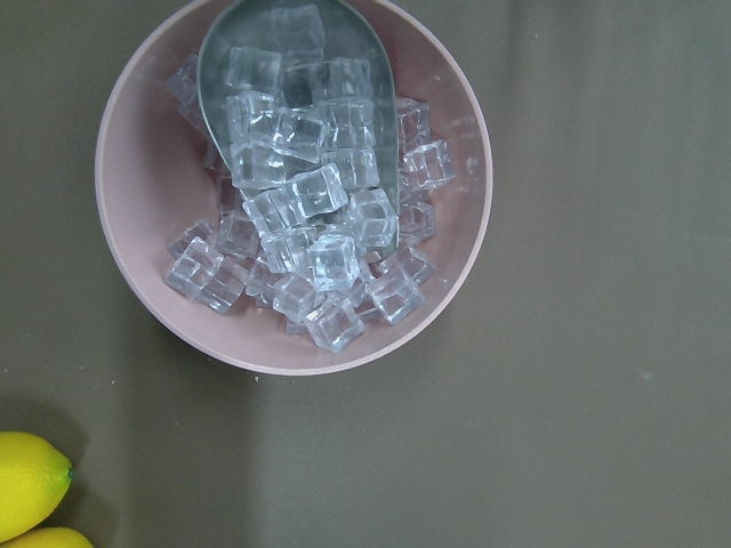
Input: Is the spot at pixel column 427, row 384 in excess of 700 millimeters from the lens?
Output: no
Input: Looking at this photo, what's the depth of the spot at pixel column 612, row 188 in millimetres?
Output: 369 millimeters
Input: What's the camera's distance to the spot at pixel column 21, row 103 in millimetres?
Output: 348 millimeters
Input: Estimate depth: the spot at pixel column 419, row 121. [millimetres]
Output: 307 millimeters
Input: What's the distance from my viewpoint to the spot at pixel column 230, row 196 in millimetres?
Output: 332 millimeters
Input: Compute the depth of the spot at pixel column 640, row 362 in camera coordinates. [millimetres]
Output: 380 millimeters
